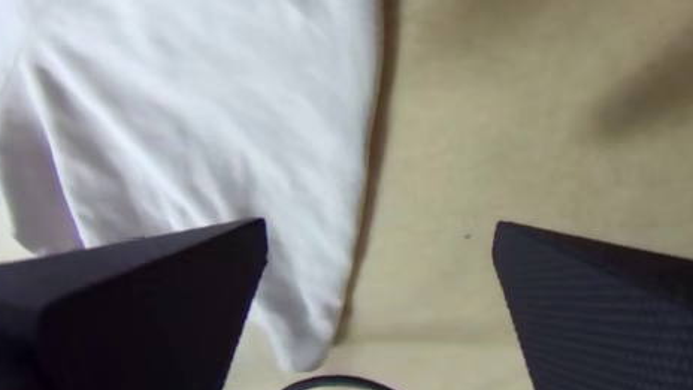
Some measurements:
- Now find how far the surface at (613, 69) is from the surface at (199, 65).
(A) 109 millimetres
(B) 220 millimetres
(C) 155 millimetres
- A
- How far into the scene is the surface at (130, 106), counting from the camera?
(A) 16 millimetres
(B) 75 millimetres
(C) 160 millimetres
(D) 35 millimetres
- C
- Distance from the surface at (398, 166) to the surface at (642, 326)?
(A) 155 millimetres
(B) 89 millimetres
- B
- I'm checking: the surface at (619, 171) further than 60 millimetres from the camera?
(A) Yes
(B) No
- A
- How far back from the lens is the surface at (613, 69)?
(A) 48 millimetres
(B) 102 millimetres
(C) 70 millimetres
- B
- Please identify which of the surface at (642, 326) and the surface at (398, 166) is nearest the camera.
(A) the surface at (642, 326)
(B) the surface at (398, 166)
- A
